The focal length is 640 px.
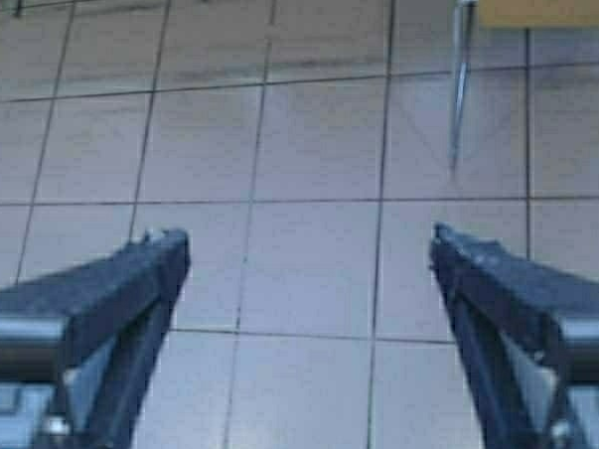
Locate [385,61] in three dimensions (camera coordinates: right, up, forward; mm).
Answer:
(190, 361, 1393)

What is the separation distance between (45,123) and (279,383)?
873mm

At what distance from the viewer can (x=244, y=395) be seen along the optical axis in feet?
4.39

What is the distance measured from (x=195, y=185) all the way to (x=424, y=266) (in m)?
0.54

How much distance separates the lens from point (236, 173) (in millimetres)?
1433

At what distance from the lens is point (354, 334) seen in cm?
130.7

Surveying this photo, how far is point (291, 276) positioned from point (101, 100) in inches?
25.83

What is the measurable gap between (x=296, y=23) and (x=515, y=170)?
60.3cm

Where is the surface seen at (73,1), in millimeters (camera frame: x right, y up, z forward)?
(-589, 582, 1670)

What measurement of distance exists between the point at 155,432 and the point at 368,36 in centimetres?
97.6

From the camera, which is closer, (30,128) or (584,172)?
(584,172)

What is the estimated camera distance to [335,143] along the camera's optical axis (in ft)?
4.56

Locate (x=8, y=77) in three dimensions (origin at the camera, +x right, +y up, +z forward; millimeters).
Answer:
(-751, 380, 1673)

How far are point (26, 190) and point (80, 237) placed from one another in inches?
8.07

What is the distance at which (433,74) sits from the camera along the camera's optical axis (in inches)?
53.59

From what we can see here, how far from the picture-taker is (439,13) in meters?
1.38

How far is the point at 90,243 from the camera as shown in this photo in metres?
1.50

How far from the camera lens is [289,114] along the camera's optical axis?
142.6 cm

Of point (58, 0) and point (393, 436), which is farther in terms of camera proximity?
point (58, 0)

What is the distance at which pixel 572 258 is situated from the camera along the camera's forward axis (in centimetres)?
121.9

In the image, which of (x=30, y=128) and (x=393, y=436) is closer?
(x=393, y=436)
